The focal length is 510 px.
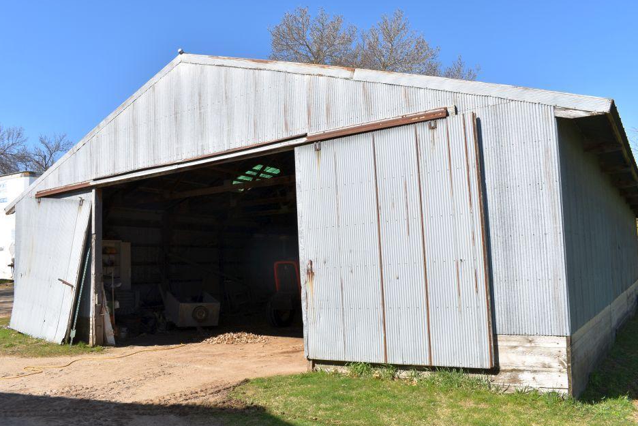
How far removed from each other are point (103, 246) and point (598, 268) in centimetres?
1155

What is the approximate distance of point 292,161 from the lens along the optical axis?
13.1 meters

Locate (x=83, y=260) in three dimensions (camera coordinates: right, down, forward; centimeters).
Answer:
(-498, 99, 1073)

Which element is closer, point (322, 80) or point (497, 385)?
point (497, 385)

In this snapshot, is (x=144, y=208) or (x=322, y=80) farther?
(x=144, y=208)

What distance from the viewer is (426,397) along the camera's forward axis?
19.5 ft

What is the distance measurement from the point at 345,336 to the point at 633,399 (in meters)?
3.74

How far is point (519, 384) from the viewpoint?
591 cm

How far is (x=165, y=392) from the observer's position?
6878 millimetres

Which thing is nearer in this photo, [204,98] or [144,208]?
[204,98]

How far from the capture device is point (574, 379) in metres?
5.87

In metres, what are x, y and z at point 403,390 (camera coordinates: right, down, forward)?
(1.03, 2.16, 6.24)

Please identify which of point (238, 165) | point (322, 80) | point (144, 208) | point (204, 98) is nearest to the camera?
point (322, 80)

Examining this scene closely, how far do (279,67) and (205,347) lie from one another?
597 cm

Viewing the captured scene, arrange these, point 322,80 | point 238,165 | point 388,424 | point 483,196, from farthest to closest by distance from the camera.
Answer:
point 238,165 > point 322,80 > point 483,196 > point 388,424

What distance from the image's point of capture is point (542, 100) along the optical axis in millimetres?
5987

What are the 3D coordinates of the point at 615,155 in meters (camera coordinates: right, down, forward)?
(5.12, -1.00, 8.93)

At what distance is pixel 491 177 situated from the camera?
625 cm

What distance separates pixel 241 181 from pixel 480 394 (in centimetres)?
1026

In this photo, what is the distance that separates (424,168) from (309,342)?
3007 millimetres

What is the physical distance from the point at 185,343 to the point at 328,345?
5.16m

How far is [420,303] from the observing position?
6.56m

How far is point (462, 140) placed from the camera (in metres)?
6.41
